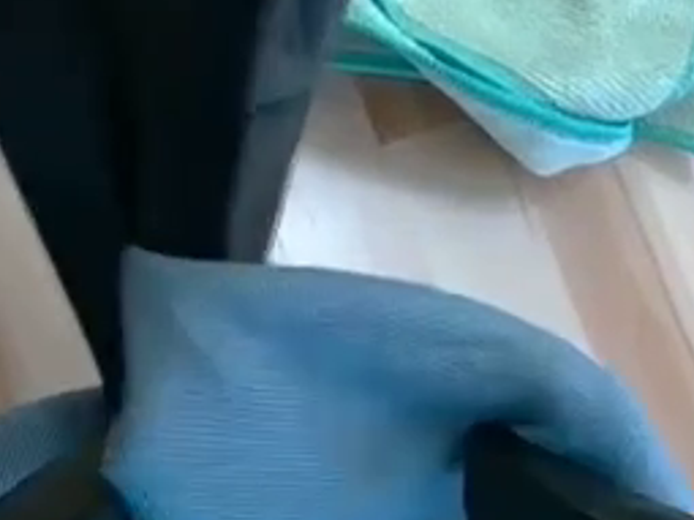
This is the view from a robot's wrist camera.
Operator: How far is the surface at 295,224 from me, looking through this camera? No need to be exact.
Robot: Around 29 centimeters.
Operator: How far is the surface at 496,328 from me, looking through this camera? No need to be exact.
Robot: Around 10 centimeters.
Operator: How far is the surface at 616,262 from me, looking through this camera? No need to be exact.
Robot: Around 32 centimeters.
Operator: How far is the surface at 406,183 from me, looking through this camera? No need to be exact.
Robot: Around 30 centimeters.
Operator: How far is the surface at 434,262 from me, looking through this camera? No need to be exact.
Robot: Around 30 centimeters.
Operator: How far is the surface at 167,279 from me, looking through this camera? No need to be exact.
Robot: Around 8 centimeters.
